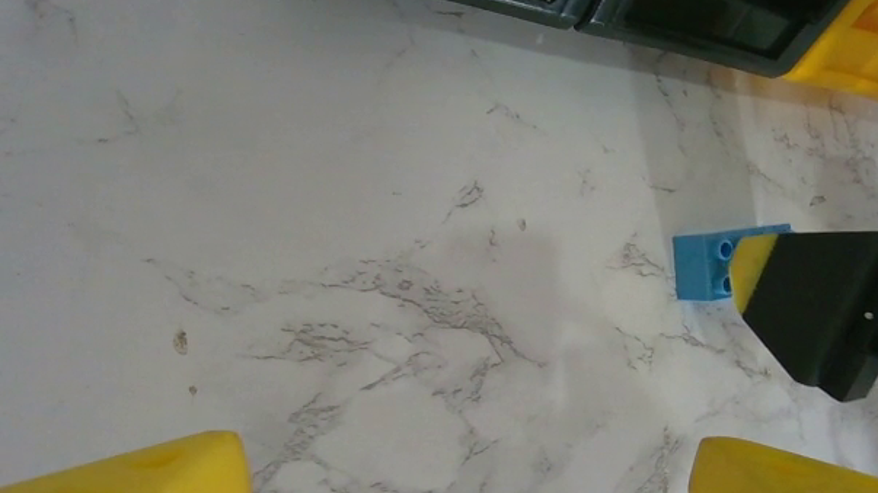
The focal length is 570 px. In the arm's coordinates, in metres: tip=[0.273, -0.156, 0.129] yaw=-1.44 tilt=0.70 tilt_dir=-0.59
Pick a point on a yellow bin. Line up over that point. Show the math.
Yellow bin: at (871, 53)
Going straight down, the gripper lands at: (308, 367)
Offset right in the picture ≈ 0.251 m
Offset up in the picture ≈ 0.140 m
Picture right, in the arm's axes = (cos(yaw), sin(yaw)) = (cos(-1.44), sin(-1.44)) = (0.130, -0.991)
Picture up, in the arm's axes = (-sin(yaw), cos(yaw)) = (0.991, 0.130)
Move = offset right · picture right + offset up · picture up = 0.251 · (0.130, -0.991) + 0.140 · (0.991, 0.130) = (0.171, -0.231) m
New position = tip + move = (0.273, -0.156) + (0.171, -0.231) = (0.444, -0.387) m
Distance to move = √(0.171² + (-0.231)²) = 0.287 m
Lined up before moving (within 0.02 m)? 0.287 ≥ 0.02, so no
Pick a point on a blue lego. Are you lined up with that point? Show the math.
Blue lego: at (701, 253)
Going straight down, the gripper lands at: (308, 367)
Offset right in the picture ≈ 0.177 m
Offset up in the picture ≈ 0.044 m
Picture right, in the arm's axes = (cos(yaw), sin(yaw)) = (cos(-1.44), sin(-1.44)) = (0.130, -0.991)
Picture up, in the arm's axes = (-sin(yaw), cos(yaw)) = (0.991, 0.130)
Move = offset right · picture right + offset up · picture up = 0.177 · (0.130, -0.991) + 0.044 · (0.991, 0.130) = (0.067, -0.170) m
New position = tip + move = (0.273, -0.156) + (0.067, -0.170) = (0.340, -0.326) m
Distance to move = √(0.067² + (-0.170)²) = 0.183 m
Lined up (within 0.02 m)? 0.183 ≥ 0.02, so no
